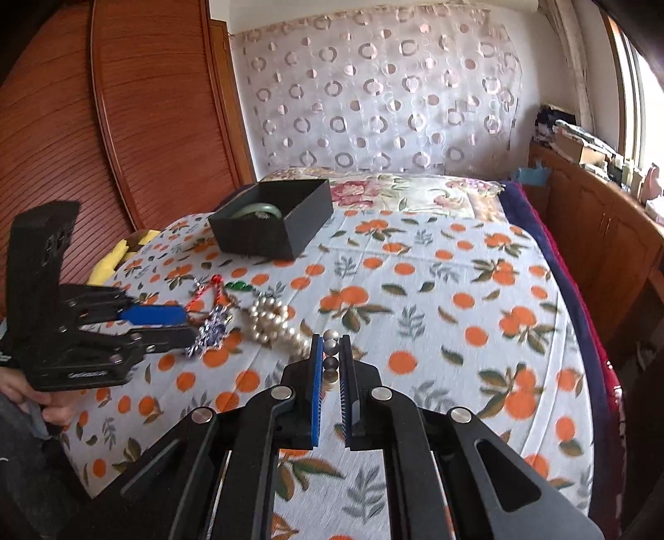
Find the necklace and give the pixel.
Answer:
(269, 320)

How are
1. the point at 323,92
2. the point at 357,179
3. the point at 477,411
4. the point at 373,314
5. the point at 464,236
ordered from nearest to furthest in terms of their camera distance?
the point at 477,411 → the point at 373,314 → the point at 464,236 → the point at 357,179 → the point at 323,92

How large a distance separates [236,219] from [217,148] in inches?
47.19

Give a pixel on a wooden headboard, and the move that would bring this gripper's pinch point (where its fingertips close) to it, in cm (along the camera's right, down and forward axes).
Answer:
(145, 112), offset (-77.0, -73.2, 54.4)

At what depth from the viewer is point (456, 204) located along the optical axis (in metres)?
0.960

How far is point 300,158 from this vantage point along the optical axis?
83.48 inches

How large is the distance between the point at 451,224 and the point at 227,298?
0.978 feet

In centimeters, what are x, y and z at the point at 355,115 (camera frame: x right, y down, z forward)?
(20.3, -132.6, 174.2)

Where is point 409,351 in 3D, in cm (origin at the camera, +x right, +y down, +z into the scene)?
(6.0, 5.4, 18.3)

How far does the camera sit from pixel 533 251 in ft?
0.811

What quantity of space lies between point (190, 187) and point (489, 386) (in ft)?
4.299

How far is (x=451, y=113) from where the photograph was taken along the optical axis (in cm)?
148.9

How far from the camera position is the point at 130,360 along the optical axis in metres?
0.119

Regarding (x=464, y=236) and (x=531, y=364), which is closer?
(x=531, y=364)

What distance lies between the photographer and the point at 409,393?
0.157 meters

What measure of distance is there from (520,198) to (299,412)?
1.318 meters

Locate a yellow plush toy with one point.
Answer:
(112,258)

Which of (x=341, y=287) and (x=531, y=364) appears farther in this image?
(x=341, y=287)

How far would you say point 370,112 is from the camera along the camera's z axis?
169.6cm

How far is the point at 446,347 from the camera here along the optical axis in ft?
0.590
